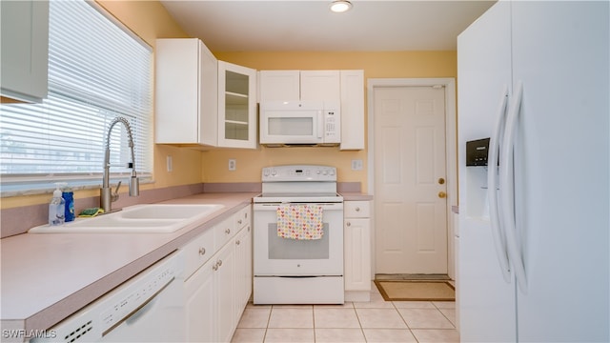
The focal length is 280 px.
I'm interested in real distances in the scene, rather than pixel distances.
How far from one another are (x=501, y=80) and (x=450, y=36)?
1.86 meters

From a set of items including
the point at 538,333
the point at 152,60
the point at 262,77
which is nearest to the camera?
the point at 538,333

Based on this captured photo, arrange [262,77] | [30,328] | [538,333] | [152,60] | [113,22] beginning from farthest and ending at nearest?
[262,77], [152,60], [113,22], [538,333], [30,328]

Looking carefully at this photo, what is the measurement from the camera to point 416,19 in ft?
7.68

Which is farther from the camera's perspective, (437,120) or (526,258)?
(437,120)

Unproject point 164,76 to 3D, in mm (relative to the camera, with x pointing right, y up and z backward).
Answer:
(-1016, 685, -2025)

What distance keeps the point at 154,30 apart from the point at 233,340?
2.23m

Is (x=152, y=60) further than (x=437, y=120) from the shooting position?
No

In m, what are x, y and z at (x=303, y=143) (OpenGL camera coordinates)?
(-0.01, 0.26, -2.58)

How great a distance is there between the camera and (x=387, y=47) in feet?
9.39

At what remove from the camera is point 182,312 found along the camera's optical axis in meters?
1.03

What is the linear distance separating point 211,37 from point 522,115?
8.41ft

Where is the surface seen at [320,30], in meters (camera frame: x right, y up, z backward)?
(0.14, 1.26, -2.49)

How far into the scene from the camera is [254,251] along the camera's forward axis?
7.59 feet

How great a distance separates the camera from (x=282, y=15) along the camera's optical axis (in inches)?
89.1

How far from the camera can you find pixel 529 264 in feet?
3.20

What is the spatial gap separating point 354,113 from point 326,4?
94 cm

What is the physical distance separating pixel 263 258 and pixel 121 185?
1.18 m

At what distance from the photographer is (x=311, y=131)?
256cm

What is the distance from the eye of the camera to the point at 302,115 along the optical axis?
2549 millimetres

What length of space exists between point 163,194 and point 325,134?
1.42m

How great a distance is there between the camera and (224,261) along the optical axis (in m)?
1.61

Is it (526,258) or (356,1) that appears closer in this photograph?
(526,258)
